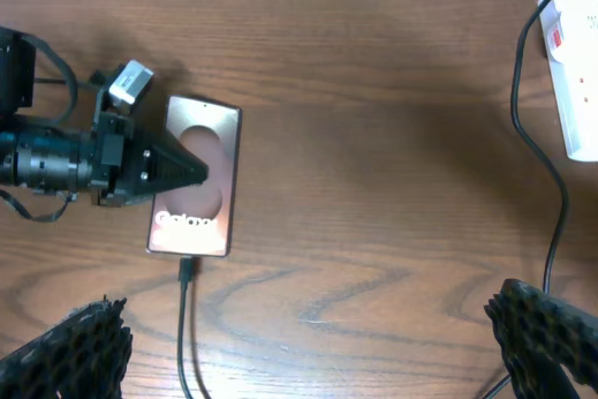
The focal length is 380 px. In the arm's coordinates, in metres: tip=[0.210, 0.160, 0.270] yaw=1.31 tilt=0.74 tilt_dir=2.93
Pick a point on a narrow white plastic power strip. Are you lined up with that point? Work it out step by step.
Narrow white plastic power strip: pixel (587, 39)
Spot straight below the gripper: (309, 314)
Gap right in the picture ≈ 0.279 m
Gap up in the picture ≈ 0.262 m
Picture right, in the arm's axes = (cos(yaw), sin(yaw)) = (cos(1.31), sin(1.31)) = (0.258, 0.966)
Picture up, in the arm's axes = (-sin(yaw), cos(yaw)) = (-0.966, 0.258)
Move = gap right * picture right + gap up * picture up = 0.279 * (0.258, 0.966) + 0.262 * (-0.966, 0.258) = (-0.181, 0.337) m
Target = tip + move = (0.210, 0.160) + (-0.181, 0.337) = (0.029, 0.497) m
Distance to move = sqrt((-0.181)^2 + 0.337^2) = 0.383 m
Lined up (within 0.02 m)? 0.383 >= 0.02, so no
